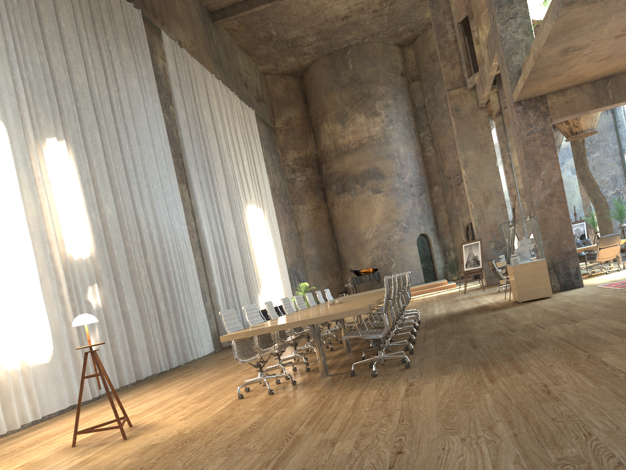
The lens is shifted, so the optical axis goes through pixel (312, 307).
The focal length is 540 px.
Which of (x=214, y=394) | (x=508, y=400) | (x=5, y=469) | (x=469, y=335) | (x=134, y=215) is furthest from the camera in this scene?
(x=134, y=215)

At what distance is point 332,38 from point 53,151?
17.6 m

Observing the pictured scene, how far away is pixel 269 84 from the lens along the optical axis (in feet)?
83.9

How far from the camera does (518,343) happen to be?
19.3ft

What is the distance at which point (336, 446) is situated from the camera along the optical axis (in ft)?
11.5

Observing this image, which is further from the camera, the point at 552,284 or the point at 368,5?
the point at 368,5

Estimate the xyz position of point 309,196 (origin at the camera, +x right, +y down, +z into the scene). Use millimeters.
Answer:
(-163, -5409, 26069)

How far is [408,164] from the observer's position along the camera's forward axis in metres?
24.8

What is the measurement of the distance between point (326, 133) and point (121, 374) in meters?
18.9

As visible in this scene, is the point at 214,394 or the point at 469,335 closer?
the point at 214,394

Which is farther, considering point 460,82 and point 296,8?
point 296,8

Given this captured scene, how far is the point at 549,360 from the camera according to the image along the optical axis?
470cm

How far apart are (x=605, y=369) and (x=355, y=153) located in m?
22.0

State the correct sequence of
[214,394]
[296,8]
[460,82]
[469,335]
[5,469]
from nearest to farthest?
[5,469], [214,394], [469,335], [460,82], [296,8]

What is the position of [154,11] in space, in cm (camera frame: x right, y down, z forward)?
(-428, -802, 1455)

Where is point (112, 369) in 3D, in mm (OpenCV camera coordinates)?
(-3458, 1073, 9280)

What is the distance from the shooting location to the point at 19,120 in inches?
327

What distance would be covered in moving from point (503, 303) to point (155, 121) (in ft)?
29.5

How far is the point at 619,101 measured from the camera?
1023 cm

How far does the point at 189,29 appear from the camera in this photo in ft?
55.4

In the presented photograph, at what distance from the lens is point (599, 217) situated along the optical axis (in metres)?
17.3

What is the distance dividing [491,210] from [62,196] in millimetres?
13143

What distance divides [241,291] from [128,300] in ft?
20.1
